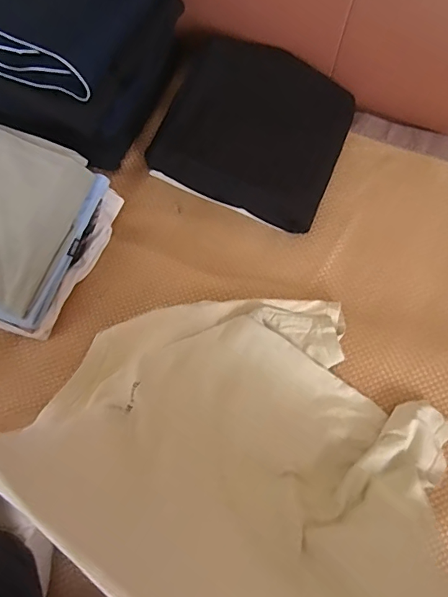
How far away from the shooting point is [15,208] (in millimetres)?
575

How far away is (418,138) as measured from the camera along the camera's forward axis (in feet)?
2.444

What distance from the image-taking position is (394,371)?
595 millimetres

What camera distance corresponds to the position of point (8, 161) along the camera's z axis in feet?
1.861

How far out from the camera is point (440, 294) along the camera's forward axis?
0.628 metres

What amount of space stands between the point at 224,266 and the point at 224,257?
14 millimetres

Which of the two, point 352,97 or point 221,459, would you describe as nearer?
point 221,459

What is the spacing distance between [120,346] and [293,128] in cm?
40.1

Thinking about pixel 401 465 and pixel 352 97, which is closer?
pixel 401 465

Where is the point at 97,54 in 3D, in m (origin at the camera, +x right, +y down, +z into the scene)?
(-0.166, -0.318, 0.594)

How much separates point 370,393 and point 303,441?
0.113 m

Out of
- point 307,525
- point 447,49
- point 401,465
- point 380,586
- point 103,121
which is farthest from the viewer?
point 447,49

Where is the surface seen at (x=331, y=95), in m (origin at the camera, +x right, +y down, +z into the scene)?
(0.164, -0.311, 0.712)

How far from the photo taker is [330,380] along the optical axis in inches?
22.98

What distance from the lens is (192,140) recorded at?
62.9cm

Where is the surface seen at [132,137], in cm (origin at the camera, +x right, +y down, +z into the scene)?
(-14.1, -24.8, 70.7)

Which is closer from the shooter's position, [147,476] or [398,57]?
[147,476]

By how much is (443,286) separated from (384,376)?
151 mm

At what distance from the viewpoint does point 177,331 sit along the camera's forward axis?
0.585m

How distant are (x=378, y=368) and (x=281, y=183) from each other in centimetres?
27.5

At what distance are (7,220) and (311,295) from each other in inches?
15.94

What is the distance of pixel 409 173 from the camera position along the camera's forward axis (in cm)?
71.6

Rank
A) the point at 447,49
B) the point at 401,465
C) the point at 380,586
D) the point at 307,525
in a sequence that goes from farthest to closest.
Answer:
the point at 447,49 → the point at 401,465 → the point at 307,525 → the point at 380,586
